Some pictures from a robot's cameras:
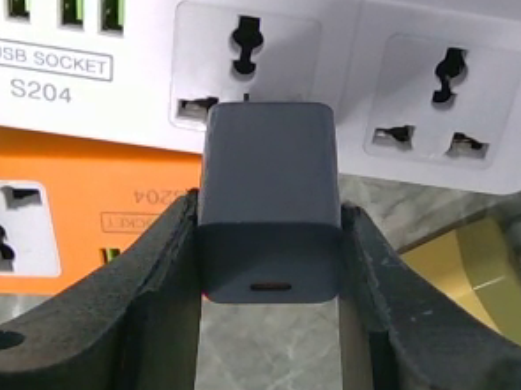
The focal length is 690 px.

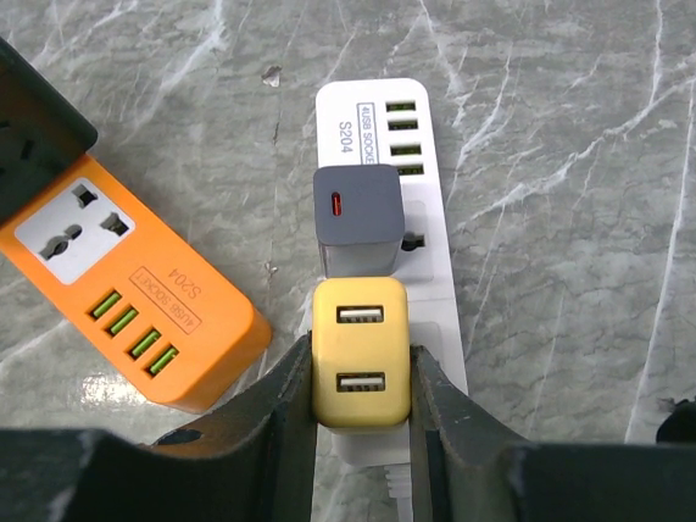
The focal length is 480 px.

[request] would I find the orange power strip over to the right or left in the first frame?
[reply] Left.
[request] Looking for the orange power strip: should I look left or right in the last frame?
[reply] Left.
